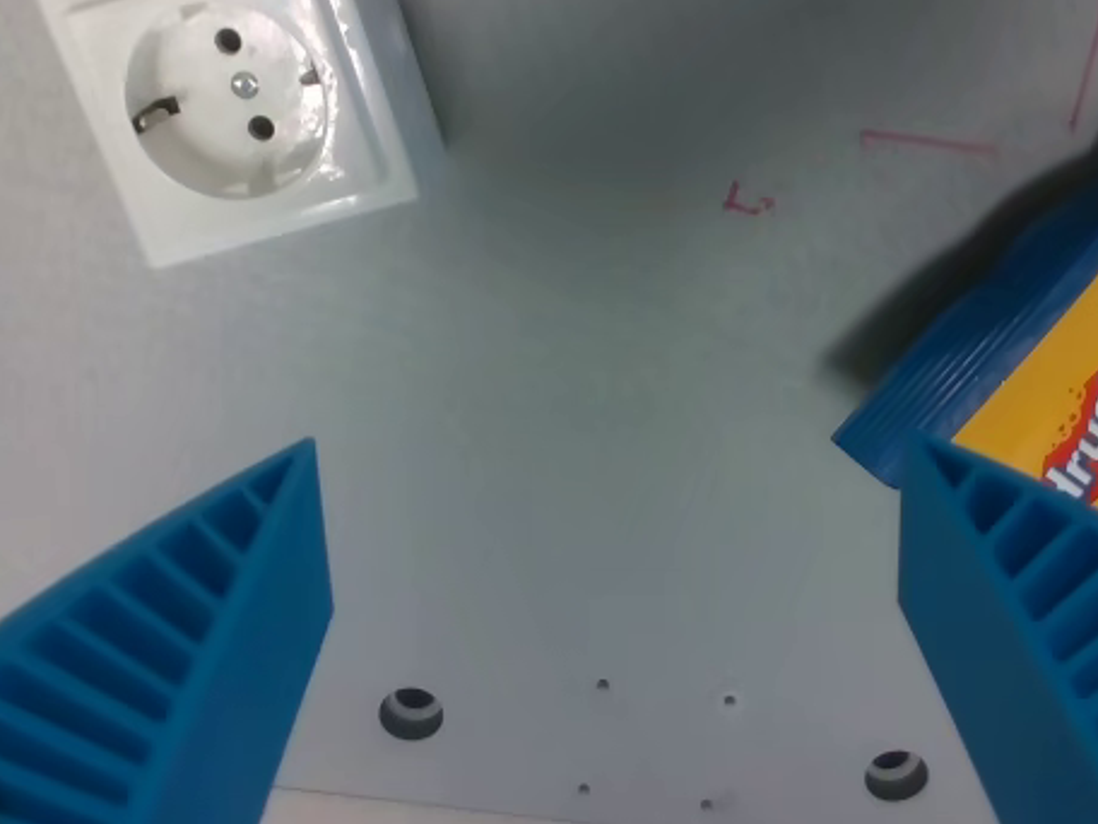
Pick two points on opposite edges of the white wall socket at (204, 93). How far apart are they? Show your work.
True size ≈ 7.0 cm
Edges: (92, 127), (406, 34)
Size in the image = sqrt((406 - 92)^2 + (127 - 34)^2) = 327 px
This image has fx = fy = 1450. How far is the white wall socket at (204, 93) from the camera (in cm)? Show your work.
Distance = focal length * true size / size in the image = 1450 * 7.0 / 327 = 31.0 cm
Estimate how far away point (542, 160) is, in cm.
35.1
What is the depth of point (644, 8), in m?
0.337
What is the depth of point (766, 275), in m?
0.362
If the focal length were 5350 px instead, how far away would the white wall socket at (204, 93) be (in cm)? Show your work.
Distance = focal length * true size / size in the image = 5350 * 7.0 / 327 = 114.5 cm
